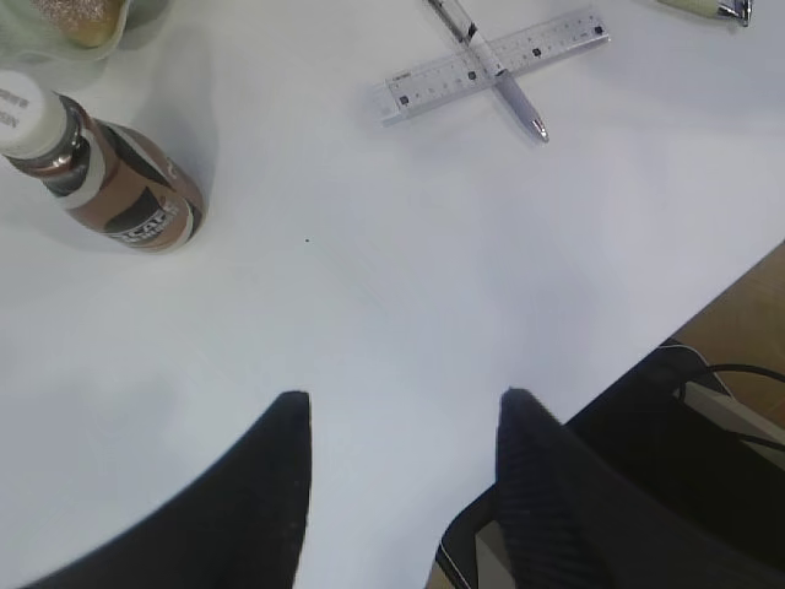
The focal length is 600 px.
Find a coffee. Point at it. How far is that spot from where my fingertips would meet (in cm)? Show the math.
Where the fingertips would meet: pixel (404, 433), depth: about 12.0 cm
Coffee: pixel (117, 184), depth: about 29.1 cm
Ahead = object depth - fingertip depth = 29.1 - 12.0 = 17.1 cm
Right of the fingertips: about -13.4 cm
Down from the fingertips: about -7.4 cm
Total distance = sqrt(ahead^2 + right^2 + down^2) = sqrt(17.1^2 + (-13.4)^2 + (-7.4)^2) = 23.0 cm
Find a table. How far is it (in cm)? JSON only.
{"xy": [405, 282], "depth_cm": 39.0}
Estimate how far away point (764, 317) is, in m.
1.095
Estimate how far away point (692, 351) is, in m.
1.004
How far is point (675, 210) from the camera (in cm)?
40.1
